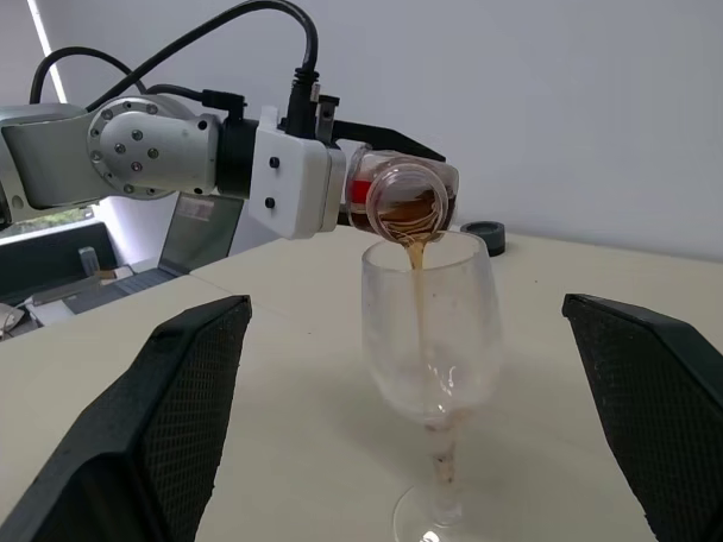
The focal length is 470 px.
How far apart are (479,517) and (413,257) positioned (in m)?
0.168

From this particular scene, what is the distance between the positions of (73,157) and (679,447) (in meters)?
0.296

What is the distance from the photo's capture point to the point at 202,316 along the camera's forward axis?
82 mm

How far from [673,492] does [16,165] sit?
30.6 centimetres

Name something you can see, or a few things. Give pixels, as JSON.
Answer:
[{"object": "fragile wine glass", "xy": [429, 336]}]

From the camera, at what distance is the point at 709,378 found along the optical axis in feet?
0.210

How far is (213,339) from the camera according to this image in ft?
0.262

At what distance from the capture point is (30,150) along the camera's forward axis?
0.248 meters

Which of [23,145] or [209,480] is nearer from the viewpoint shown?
[209,480]

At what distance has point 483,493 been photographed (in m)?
0.297

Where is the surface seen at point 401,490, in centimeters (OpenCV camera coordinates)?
(2.6, 14.6, 31.1)

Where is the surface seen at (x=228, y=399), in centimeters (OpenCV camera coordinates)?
(-2.5, 2.4, 8.8)

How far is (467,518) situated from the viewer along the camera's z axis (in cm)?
28.3

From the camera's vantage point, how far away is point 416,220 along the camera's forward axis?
0.798ft

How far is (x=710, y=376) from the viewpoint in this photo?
2.53 inches

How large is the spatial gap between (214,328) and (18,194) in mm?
238

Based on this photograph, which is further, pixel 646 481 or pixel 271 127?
pixel 271 127
